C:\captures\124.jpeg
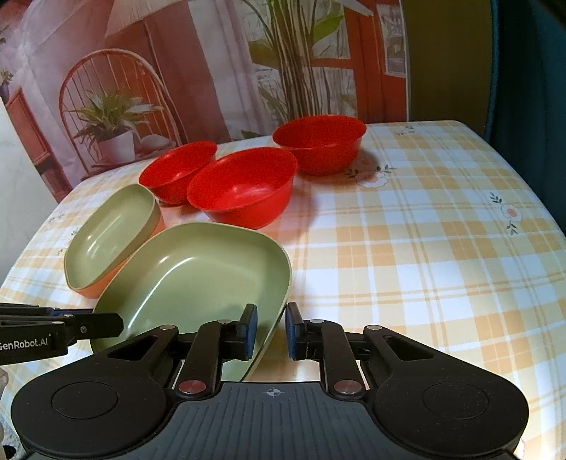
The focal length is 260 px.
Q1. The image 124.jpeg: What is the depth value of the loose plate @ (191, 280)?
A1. 8 inches

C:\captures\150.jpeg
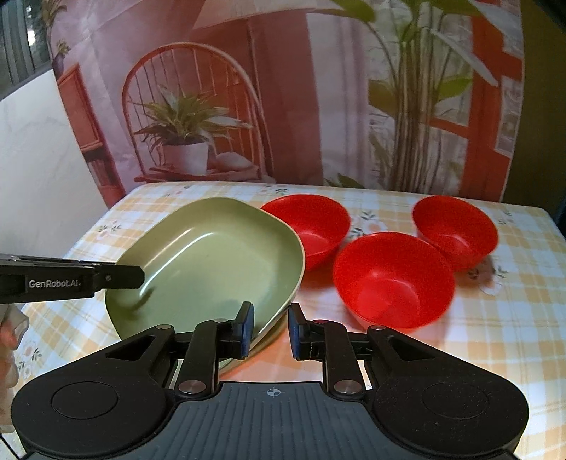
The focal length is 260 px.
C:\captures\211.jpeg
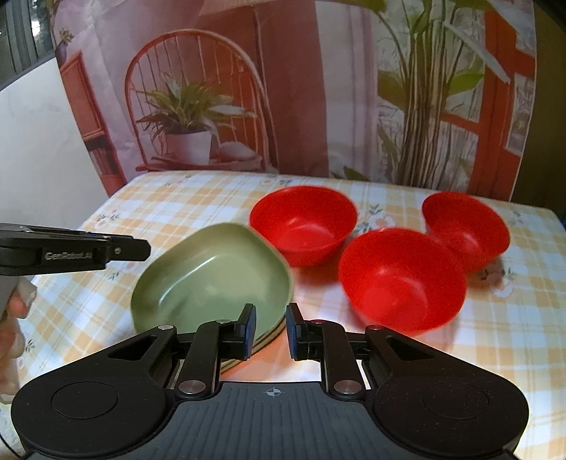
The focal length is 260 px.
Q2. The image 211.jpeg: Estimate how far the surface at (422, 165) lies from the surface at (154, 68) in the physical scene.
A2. 25 inches

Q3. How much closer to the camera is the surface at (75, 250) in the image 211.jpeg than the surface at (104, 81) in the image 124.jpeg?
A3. 14 inches

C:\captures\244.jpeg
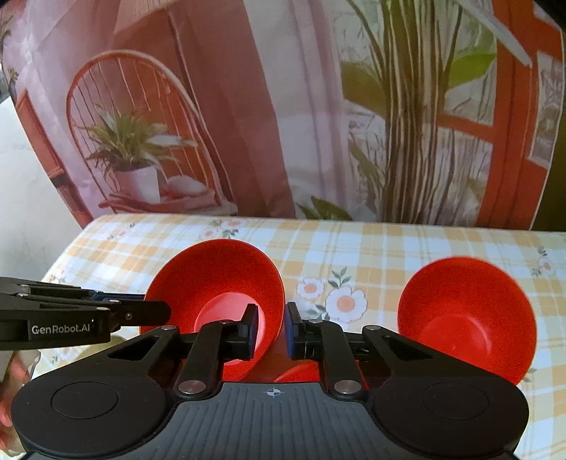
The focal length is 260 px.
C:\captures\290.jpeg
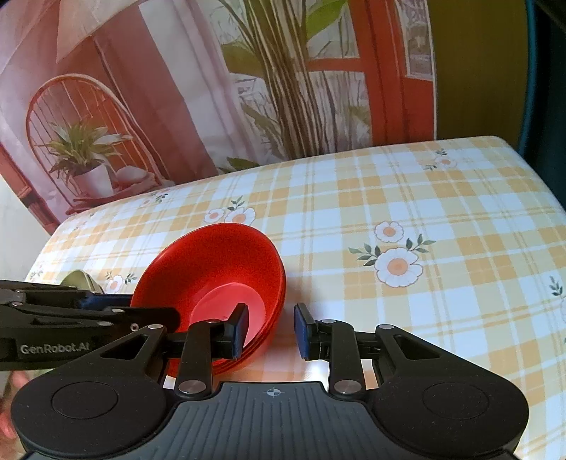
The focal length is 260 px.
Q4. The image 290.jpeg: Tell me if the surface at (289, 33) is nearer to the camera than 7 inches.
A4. No

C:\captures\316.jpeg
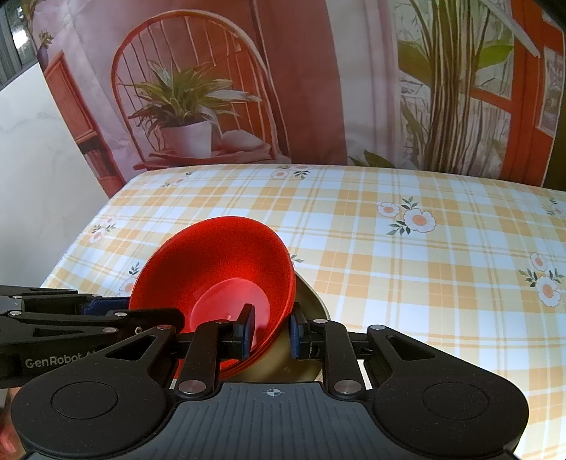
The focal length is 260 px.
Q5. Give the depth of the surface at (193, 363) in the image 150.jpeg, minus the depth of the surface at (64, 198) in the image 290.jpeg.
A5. -22 inches

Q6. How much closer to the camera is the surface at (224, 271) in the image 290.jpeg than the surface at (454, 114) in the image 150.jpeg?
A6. 6 inches

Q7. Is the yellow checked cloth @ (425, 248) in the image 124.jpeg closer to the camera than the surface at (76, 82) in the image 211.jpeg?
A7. Yes

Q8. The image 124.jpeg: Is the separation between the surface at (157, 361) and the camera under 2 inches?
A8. No

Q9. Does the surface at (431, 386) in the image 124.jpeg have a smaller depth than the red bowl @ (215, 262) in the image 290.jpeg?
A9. Yes

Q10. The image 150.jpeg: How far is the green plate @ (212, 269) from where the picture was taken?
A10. 8 inches

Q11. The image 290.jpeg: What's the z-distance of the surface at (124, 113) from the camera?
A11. 16 inches

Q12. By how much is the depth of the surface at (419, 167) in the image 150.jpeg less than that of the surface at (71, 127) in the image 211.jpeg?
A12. 13 inches

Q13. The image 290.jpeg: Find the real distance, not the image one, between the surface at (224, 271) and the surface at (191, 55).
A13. 14 inches

